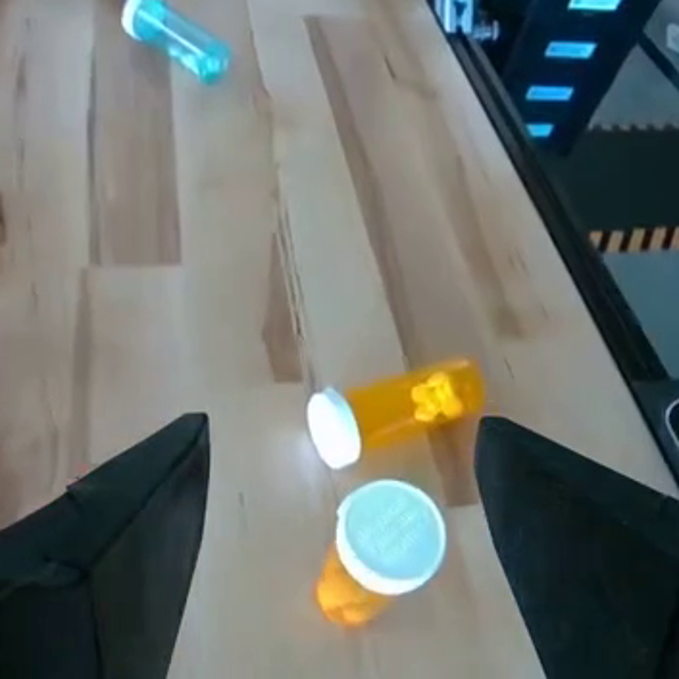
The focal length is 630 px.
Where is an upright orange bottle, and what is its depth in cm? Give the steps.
Position in the image: (389, 545)
Endpoints: (334, 542), (436, 572)
Apparent span = √((436 − 334)² + (572 − 542)²) = 106 px
True span ≈ 2.5 cm
Depth = focal length × true span ÷ apparent span = 630 × 2.5 ÷ 106 = 14.9 cm
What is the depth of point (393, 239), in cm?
29.8
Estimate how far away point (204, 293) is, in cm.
26.6
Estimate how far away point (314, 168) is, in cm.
32.2
